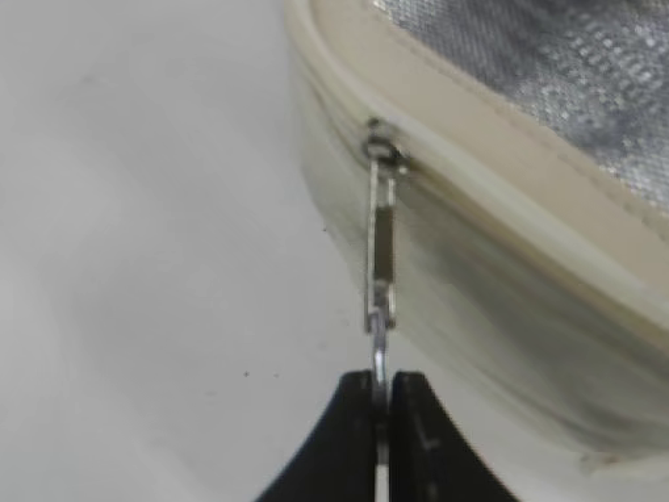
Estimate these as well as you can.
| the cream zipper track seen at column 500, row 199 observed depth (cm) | 10.3 |
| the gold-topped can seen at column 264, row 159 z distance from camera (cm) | not in frame |
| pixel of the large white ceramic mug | not visible |
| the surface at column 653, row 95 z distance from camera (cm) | 11.5 |
